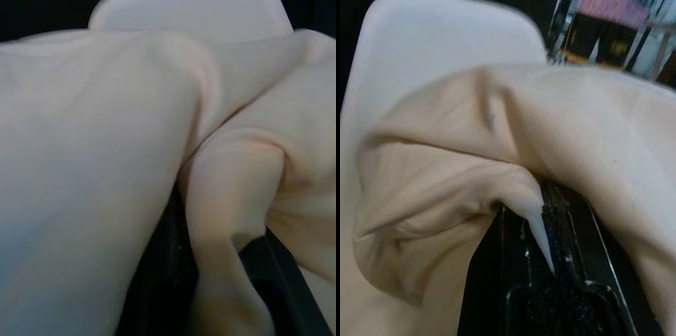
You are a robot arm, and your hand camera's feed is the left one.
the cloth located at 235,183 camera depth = 62mm
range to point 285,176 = 73mm
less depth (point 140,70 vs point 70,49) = point 140,70
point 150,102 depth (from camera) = 77mm
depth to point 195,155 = 71mm
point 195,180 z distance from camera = 66mm
